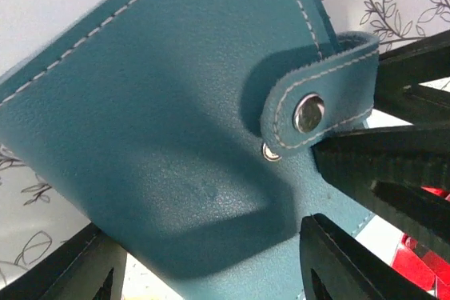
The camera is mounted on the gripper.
the metal snap stud near <309, 111> observed depth: 81 mm.
the metal snap stud near <309, 111> sideways distance from gripper: 22 mm right.
Vertical direction from the tool axis to the metal snap stud near <309, 111> in wrist view: Up.
